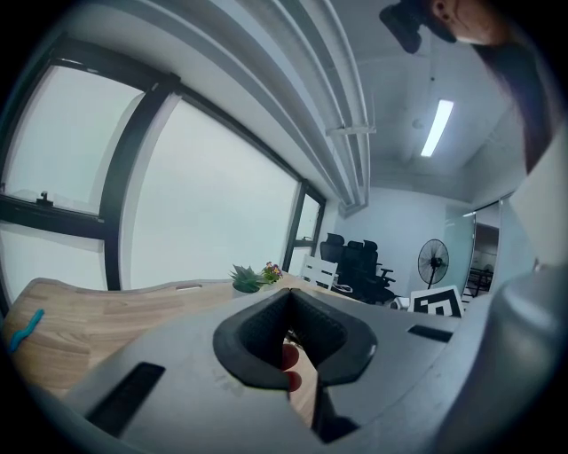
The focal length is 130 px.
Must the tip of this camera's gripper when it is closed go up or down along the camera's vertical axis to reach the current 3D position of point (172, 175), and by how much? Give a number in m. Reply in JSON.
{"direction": "up", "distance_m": 0.358}

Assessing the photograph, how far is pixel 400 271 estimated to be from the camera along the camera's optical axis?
2226 mm

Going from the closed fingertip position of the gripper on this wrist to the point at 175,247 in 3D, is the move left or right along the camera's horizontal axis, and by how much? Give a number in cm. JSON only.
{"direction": "left", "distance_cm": 73.6}

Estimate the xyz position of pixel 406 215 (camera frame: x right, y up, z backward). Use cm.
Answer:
(262.9, 21.9, -233.8)

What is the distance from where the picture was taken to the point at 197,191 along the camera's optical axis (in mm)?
794

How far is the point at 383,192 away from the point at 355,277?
85.91 inches

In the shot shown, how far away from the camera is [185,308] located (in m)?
0.36

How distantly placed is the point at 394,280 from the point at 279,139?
2.54 meters

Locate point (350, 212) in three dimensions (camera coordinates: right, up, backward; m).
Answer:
(1.564, 0.308, -3.053)

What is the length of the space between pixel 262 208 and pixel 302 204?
0.65 m

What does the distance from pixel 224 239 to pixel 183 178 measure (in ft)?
1.83

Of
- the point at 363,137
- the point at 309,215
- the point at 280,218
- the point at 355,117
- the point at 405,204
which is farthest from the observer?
the point at 405,204

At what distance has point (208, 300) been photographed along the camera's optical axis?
17.89 inches

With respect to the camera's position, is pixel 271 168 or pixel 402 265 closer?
pixel 271 168

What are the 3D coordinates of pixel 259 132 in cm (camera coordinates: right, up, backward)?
(-21.2, 75.4, -95.1)

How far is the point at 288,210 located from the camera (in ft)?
5.56

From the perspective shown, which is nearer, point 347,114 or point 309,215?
point 347,114

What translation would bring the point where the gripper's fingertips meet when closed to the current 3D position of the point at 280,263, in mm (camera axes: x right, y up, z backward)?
(-82, -459, -1609)

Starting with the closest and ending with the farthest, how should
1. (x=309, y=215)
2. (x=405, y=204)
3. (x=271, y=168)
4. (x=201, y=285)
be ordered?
(x=201, y=285) < (x=271, y=168) < (x=309, y=215) < (x=405, y=204)

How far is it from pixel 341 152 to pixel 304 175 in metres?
0.53

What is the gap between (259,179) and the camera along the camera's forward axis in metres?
1.22

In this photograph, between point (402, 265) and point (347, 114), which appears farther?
point (402, 265)

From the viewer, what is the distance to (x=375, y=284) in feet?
4.96

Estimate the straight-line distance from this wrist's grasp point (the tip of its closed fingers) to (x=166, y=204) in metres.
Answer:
0.93

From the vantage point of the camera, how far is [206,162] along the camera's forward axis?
799mm

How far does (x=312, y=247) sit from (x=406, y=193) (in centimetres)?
250.8

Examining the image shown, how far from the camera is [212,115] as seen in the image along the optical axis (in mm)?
711
